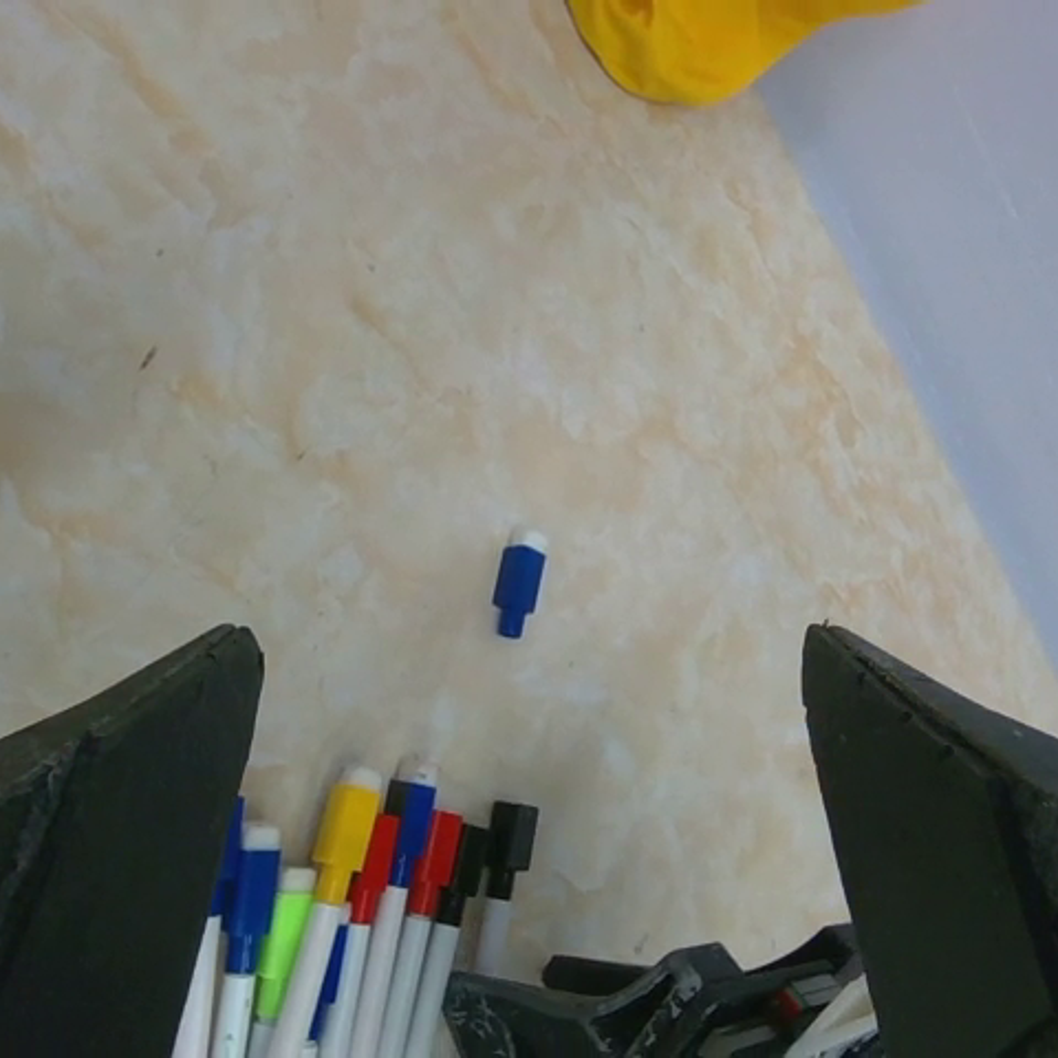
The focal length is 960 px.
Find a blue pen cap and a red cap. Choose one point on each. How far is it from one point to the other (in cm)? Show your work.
Blue pen cap: pixel (247, 913), depth: about 27.1 cm
Red cap: pixel (364, 893), depth: about 29.6 cm
Offset in the image plane: about 2.9 cm
Depth offset = 29.6 - 27.1 = 2.5 cm
Straight-line distance = sqrt(offset in the image plane^2 + depth offset^2) = sqrt(2.9^2 + 2.5^2) = 3.8 cm
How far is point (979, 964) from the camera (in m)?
0.092
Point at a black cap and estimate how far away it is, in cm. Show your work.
Pixel: (514, 816)
Opposite edges: (505, 900), (516, 803)
Size in pixels = sqrt((516 - 505)^2 + (900 - 803)^2) = 98 px
True size: about 3.4 cm
Depth = focal length * true size / size in pixels = 960 * 3.4 / 98 = 33.3 cm
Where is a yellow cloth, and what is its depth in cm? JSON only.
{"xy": [684, 49], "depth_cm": 43.3}
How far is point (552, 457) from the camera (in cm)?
38.9
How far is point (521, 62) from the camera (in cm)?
40.8
